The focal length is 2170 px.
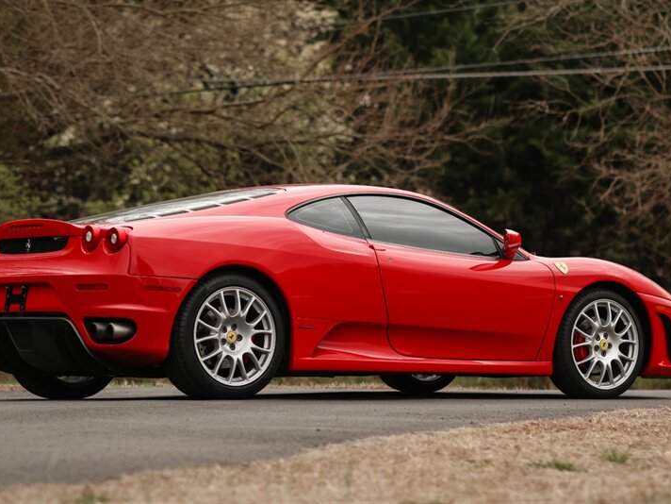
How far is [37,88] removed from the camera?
101 ft

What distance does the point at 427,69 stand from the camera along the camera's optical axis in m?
46.1

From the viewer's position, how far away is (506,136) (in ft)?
185

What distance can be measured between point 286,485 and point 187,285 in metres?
4.83

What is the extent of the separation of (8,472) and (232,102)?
30.3 m

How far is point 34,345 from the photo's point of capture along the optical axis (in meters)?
13.2

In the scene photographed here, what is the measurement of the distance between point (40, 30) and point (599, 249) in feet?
88.4

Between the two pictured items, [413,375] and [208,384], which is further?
[413,375]

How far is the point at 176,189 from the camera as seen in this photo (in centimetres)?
3688

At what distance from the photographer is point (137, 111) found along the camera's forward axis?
3527cm

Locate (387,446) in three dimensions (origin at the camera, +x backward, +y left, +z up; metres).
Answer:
(-9.77, -0.24, -0.88)

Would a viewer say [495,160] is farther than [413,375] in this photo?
Yes

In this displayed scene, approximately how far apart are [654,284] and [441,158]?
26.7 metres

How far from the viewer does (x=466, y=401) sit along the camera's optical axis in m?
15.1

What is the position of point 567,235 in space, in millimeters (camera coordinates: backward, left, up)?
(-58242, -6235, 443)

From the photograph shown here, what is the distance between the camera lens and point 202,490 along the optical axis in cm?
785

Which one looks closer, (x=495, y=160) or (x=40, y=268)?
(x=40, y=268)

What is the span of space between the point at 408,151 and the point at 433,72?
15618mm

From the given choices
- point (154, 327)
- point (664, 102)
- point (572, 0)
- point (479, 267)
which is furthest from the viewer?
point (664, 102)

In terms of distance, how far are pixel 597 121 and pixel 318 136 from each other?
50.9 ft

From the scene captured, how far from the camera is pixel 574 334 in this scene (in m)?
15.7

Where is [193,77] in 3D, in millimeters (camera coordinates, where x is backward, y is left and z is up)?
(-35738, 2337, 2865)

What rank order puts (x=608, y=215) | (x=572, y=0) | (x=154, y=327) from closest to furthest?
(x=154, y=327)
(x=572, y=0)
(x=608, y=215)
